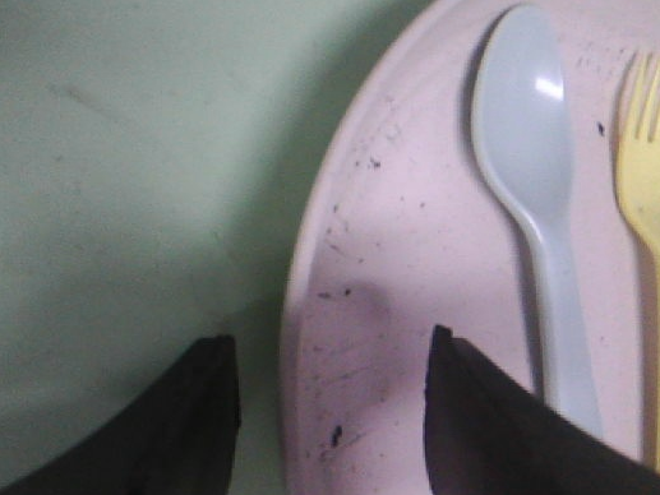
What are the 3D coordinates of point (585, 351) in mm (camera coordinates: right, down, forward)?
(68, 27, 167)

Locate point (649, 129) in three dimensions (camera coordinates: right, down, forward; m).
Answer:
(0.096, -0.035, 0.189)

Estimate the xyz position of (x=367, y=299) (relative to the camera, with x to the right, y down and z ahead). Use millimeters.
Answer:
(8, 12, 142)

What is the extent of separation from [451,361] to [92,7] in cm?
9.1

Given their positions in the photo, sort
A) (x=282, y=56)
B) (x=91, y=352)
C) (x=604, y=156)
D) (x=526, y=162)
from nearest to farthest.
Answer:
(x=91, y=352) < (x=282, y=56) < (x=526, y=162) < (x=604, y=156)

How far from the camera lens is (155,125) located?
0.120 m

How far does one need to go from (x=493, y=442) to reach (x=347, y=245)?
0.062m

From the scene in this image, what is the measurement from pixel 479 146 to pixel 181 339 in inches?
3.38

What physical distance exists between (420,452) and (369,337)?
3.1cm

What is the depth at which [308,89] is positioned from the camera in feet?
0.450

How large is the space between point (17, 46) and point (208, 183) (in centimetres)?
4.1

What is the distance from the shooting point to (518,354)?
0.166 m

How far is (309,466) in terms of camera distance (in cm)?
13.1

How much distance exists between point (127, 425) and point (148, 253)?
42 millimetres

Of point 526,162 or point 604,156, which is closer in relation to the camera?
point 526,162

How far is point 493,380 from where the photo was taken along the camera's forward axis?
97 mm

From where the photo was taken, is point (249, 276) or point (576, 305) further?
point (576, 305)

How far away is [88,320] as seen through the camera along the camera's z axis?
11.3 cm

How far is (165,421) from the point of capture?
0.281ft

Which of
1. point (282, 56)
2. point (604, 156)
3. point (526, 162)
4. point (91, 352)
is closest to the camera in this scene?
point (91, 352)

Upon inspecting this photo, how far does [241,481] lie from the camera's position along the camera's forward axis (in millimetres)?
127

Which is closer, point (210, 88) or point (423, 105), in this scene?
point (210, 88)

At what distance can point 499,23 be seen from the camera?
15.7 centimetres
